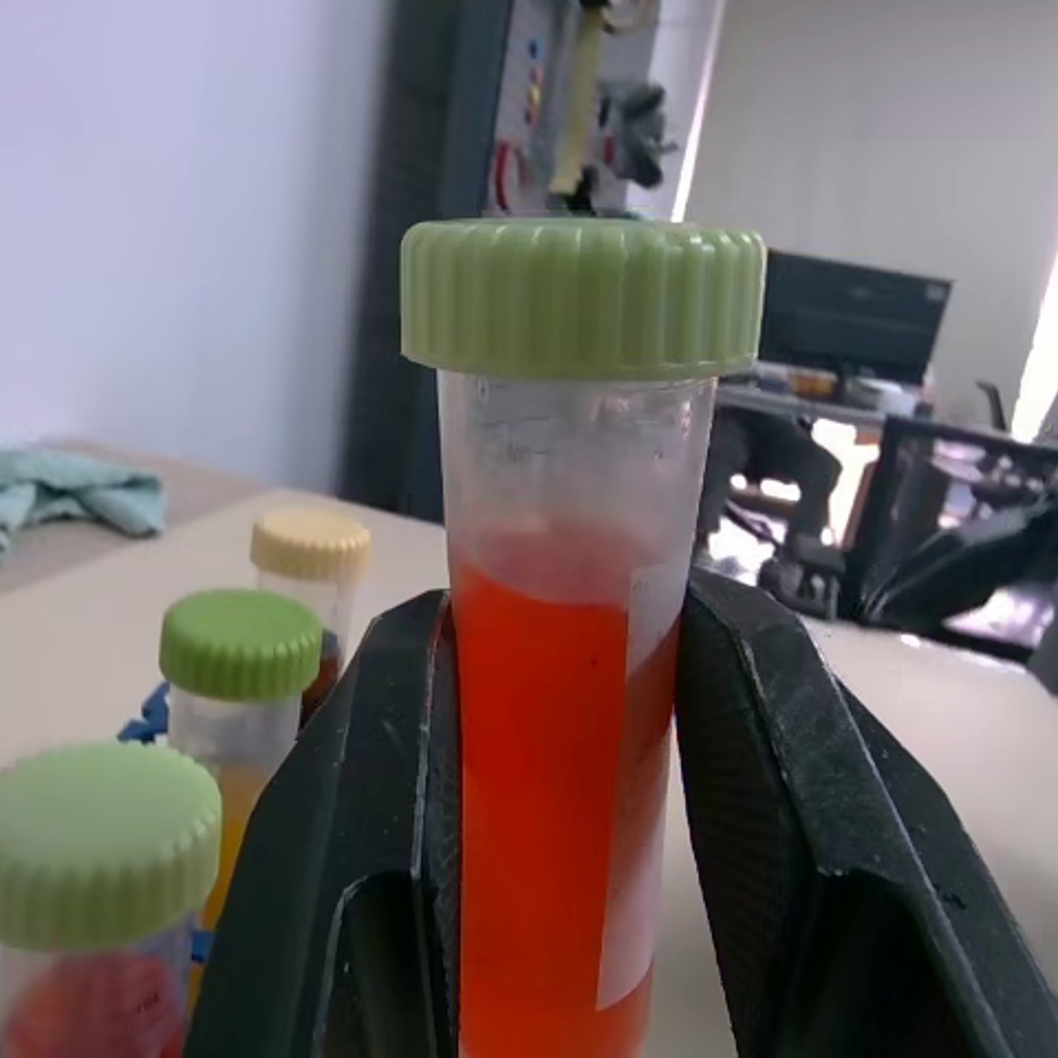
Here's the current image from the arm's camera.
Question: Let's figure out how wide the green cap seen at (505, 298) is.
Answer: Approx. 1.2 cm

Question: How long would the green cap seen at (505, 298) be if I held it up to a ruler?
Answer: Approx. 3.2 cm

Question: Say the depth of the green cap seen at (505, 298).
Answer: Approx. 7.2 cm

